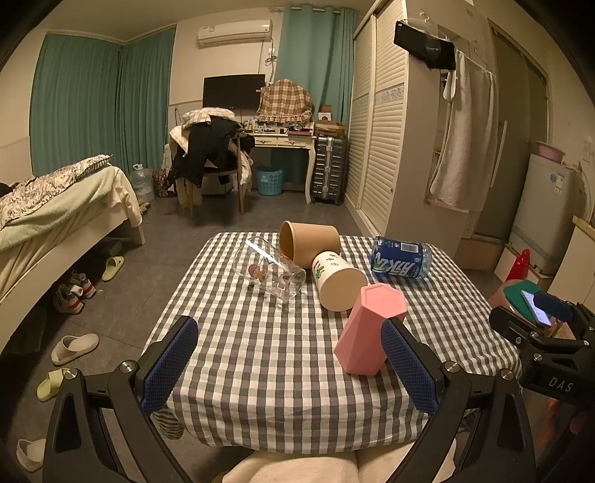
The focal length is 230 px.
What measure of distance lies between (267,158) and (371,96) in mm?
1391

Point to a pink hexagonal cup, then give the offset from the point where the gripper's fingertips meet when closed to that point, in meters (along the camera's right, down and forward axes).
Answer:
(368, 331), offset (0.075, 0.038, 0.068)

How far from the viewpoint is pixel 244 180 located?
176.4 cm

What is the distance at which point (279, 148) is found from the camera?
7.834 feet

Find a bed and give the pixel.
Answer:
[56, 208]

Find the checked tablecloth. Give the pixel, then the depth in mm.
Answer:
(268, 357), 247 mm

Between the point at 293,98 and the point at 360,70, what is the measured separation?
2.575ft

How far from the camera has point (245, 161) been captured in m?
1.748

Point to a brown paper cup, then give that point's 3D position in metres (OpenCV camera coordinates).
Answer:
(309,242), at (0.030, -0.019, 0.363)

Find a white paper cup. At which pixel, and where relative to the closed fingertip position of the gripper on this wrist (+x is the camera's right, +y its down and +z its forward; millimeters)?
[337,281], offset (62, 1, 167)

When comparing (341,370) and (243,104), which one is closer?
(341,370)

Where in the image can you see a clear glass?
(273, 273)

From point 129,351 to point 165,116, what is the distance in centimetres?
289.6

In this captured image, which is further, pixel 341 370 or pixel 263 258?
pixel 263 258

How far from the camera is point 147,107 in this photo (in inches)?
86.82

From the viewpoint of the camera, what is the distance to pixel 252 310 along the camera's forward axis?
0.313 meters

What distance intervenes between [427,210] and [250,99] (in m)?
2.156

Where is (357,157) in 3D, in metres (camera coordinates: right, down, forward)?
(0.633, -0.901, 1.949)

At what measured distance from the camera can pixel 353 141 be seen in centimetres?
207.5

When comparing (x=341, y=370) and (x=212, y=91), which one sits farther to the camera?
(x=212, y=91)

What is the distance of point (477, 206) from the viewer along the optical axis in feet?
3.546

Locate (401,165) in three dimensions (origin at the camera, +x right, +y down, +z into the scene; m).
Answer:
(0.590, -0.469, 1.041)

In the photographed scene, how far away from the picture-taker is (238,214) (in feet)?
6.462
